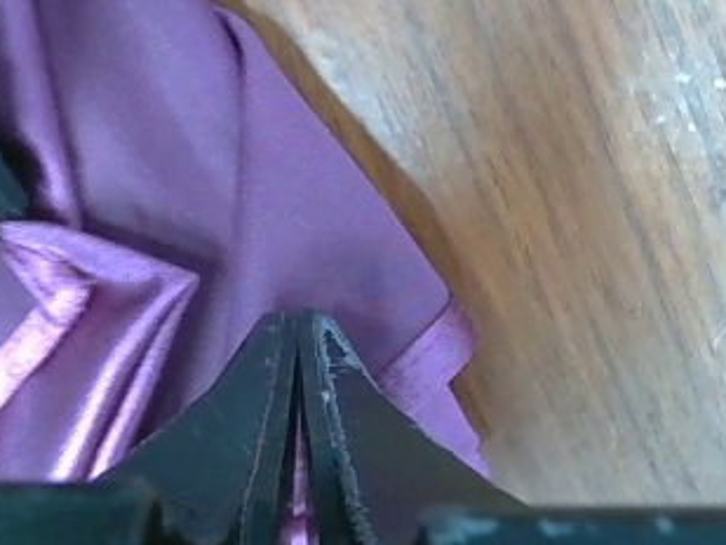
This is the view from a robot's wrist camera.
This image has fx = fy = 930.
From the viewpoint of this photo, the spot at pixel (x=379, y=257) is 6.3 in away.
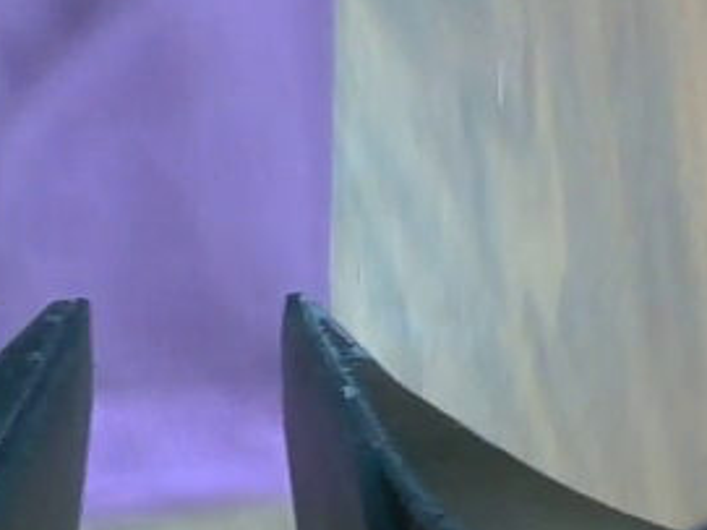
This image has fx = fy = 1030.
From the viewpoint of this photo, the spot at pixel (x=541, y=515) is 3.0 in away.
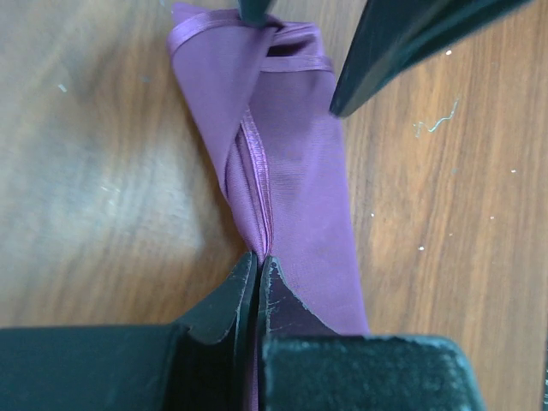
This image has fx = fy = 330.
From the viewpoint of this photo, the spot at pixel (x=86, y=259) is 5.8 in away.
